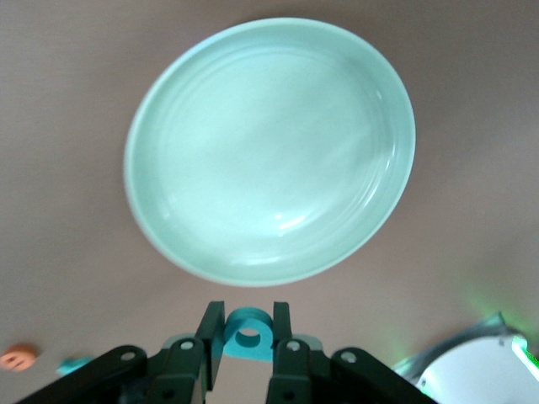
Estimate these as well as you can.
The span of the blue plate from edge to edge is 8 inches.
The estimated depth of the blue plate from the camera is 9 inches.
